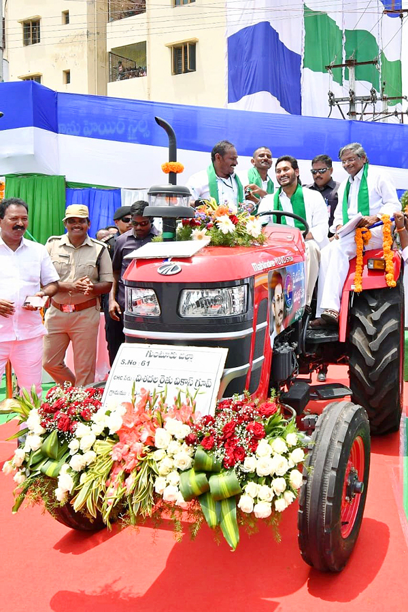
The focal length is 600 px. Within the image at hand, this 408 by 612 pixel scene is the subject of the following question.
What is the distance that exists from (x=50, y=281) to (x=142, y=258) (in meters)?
1.83

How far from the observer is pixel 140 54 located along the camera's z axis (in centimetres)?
2553

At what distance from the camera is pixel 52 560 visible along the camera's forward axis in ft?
9.72

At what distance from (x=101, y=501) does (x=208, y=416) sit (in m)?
0.56

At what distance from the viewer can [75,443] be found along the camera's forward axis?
8.08 feet

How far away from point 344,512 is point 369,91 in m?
22.0

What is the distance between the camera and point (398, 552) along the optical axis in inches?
117

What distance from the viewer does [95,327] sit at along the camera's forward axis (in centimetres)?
506

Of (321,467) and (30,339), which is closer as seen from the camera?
(321,467)

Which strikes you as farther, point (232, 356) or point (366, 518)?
point (366, 518)

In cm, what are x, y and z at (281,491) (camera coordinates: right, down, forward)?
(29, 69, 221)

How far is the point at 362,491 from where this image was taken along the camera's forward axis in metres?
2.81

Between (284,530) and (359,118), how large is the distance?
21.5 m

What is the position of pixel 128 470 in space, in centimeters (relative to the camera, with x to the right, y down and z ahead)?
(-29, 65, 233)

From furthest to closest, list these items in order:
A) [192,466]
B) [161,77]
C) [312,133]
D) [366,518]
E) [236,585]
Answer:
[161,77]
[312,133]
[366,518]
[236,585]
[192,466]

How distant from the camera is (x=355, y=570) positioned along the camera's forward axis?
2.79m

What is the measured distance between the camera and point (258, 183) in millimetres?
6418

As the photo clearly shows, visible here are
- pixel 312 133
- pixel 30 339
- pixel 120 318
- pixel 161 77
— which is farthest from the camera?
pixel 161 77

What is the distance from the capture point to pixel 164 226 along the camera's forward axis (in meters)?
3.18

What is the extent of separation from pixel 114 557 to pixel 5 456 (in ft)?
5.96

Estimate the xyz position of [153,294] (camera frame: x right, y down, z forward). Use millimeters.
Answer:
(-241, -57, 2834)

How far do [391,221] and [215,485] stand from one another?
9.53 ft
